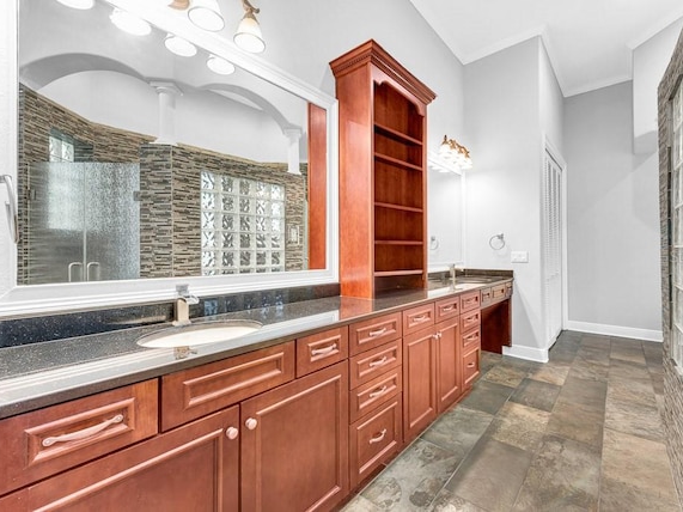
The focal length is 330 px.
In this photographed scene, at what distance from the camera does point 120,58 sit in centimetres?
137

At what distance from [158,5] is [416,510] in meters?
2.51

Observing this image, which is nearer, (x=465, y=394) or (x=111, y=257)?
(x=111, y=257)

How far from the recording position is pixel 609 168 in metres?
4.22

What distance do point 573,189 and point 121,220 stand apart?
5313 mm

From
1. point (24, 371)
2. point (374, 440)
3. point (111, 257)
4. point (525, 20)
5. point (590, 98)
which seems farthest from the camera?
point (590, 98)

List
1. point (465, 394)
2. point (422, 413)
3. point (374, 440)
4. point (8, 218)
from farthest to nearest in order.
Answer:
point (465, 394) > point (422, 413) > point (374, 440) > point (8, 218)

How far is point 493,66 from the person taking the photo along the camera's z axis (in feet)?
12.1

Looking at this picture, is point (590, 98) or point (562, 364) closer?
point (562, 364)

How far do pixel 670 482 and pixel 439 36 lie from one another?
158 inches

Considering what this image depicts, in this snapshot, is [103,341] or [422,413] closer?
[103,341]

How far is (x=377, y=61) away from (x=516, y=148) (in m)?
2.18

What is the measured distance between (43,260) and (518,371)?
11.5 ft

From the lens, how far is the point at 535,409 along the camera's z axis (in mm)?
2331

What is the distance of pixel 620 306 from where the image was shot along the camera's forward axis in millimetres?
4173

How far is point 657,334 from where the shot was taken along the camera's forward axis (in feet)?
12.7

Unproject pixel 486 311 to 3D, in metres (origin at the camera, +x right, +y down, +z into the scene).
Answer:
(1.68, 0.64, 3.69)

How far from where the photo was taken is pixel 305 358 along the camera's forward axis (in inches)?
50.4

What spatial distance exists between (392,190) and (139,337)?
6.61 feet

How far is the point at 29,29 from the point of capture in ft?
3.86

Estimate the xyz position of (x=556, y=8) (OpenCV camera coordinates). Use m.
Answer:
(2.09, -2.39, 3.05)

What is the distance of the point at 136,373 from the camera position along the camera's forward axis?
0.86 meters

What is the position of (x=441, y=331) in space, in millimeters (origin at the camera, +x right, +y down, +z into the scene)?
(679, 508, 2153)
